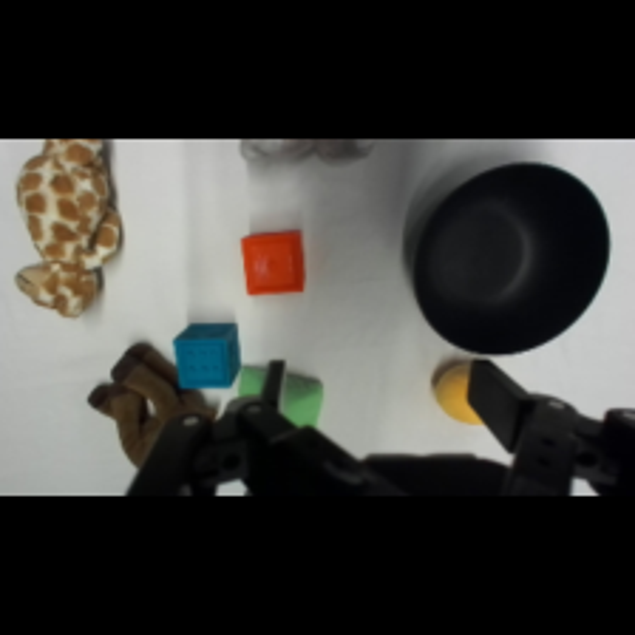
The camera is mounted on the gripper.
Distance from camera: which is greater, the red cube near (273, 262) or the spot at (613, 361)? Answer in a sentence.

As for the red cube near (273, 262) and the spot at (613, 361), the farther away is the spot at (613, 361).

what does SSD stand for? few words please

Solid-state drive

Could you estimate how far the spot at (293, 197) is from the camera (centimeters)? Tell me briefly.

The depth of the spot at (293, 197) is 35.6 cm.

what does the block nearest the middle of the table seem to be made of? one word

Plastic

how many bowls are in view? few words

Just one

How far away from the viewer does the black bowl near (508, 256) sit (centimeters)? Answer in a sentence.

The camera depth at the black bowl near (508, 256) is 36.7 cm.

Can you tell how far the spot at (106, 276) is from the camera (centimeters)? Tell me briefly.

The spot at (106, 276) is at a depth of 38.3 cm.

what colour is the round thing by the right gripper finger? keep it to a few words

Yellow-orange

